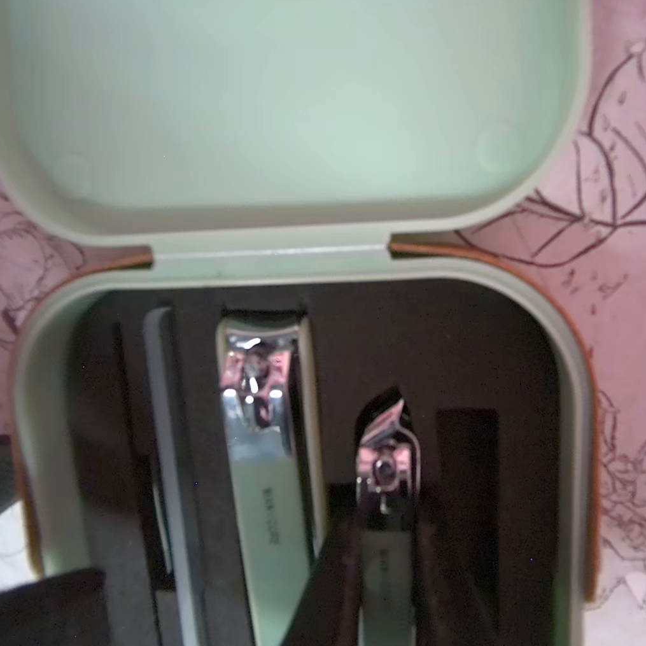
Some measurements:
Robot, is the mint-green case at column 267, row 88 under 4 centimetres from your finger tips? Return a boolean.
False
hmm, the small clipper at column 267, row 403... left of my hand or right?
Left
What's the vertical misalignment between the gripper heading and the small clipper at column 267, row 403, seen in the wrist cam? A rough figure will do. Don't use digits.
Up three centimetres
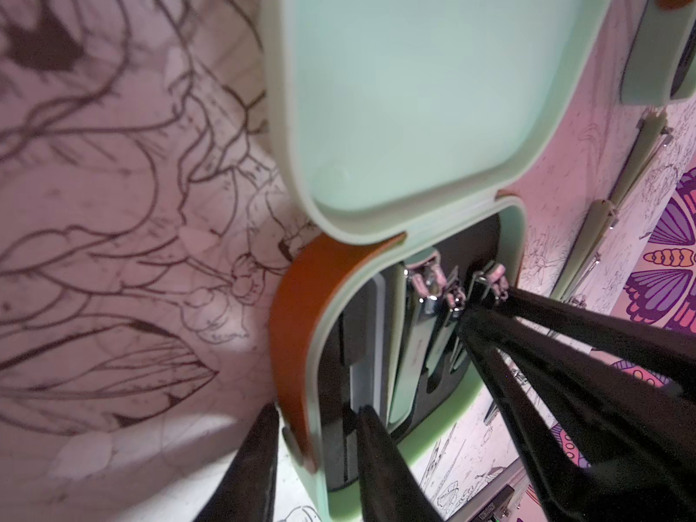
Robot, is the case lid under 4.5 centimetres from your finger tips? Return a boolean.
False
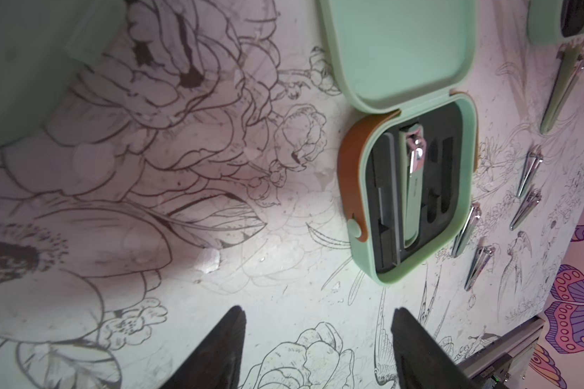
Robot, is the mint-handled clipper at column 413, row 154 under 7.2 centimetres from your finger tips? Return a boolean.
False
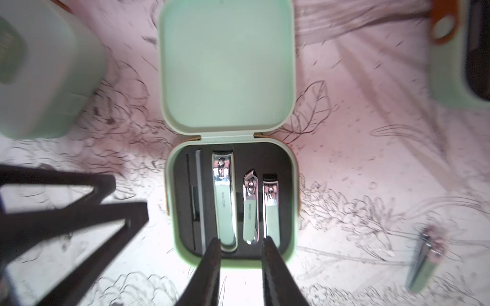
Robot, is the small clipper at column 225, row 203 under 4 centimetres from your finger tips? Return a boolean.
False
